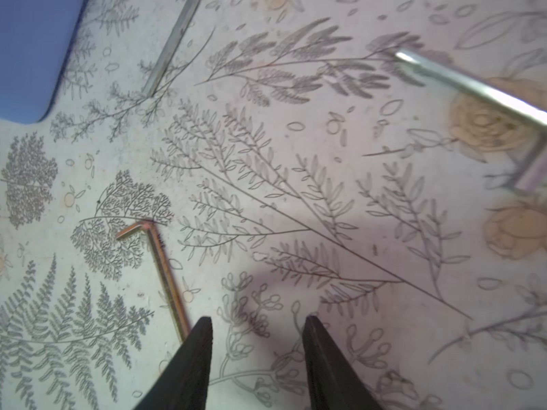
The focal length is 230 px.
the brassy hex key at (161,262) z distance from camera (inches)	4.6
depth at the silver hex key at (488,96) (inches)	3.5
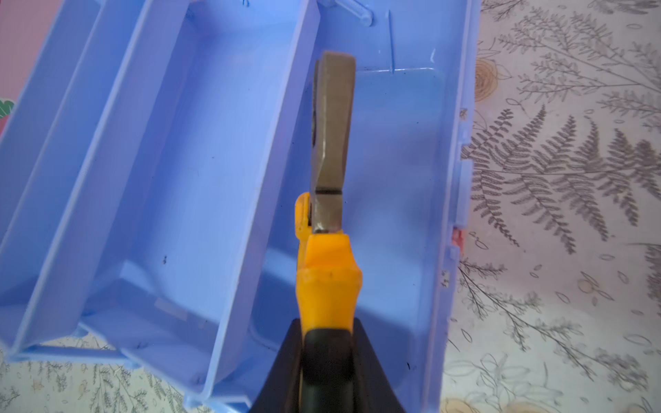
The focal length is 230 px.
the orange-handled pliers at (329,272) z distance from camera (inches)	2.9
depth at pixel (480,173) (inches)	7.0
